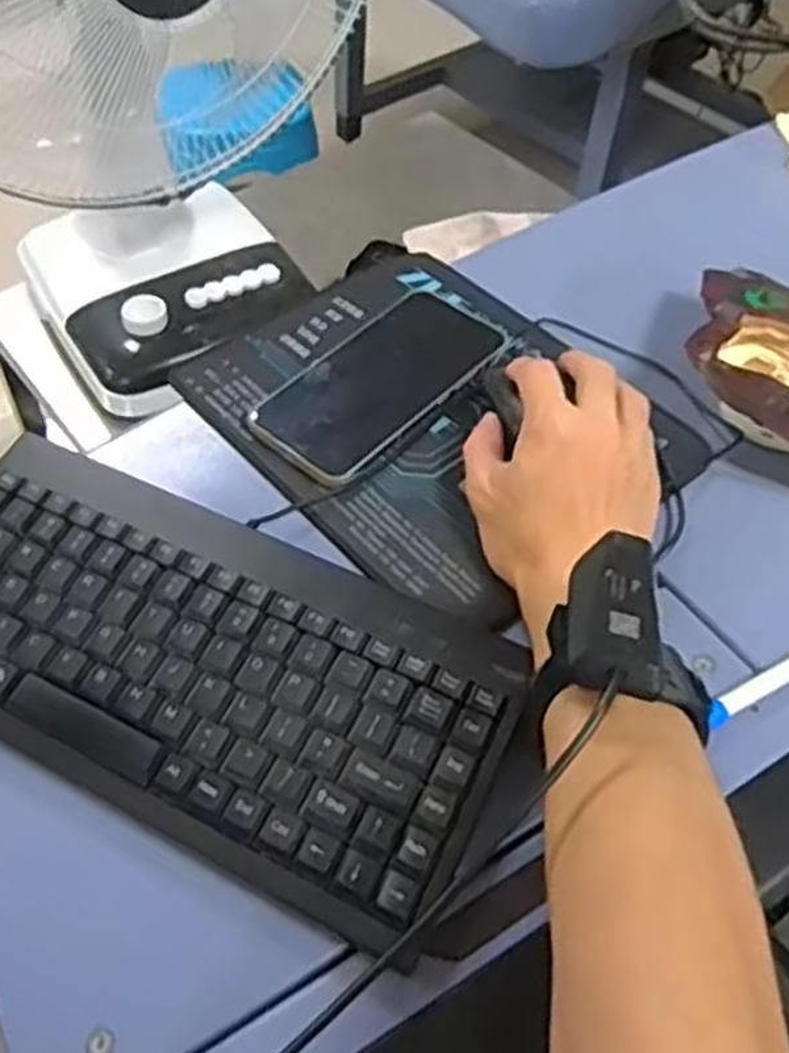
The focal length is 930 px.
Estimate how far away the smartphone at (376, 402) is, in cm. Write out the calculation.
Opposite edges: (283, 459), (463, 311)
Actual size across the view ≈ 13.8 cm
Size in the image = √((463 - 283)² + (459 - 311)²) = 233 px
Distance = focal length · actual size / size in the image = 930 · 13.8 / 233 = 55.1 cm
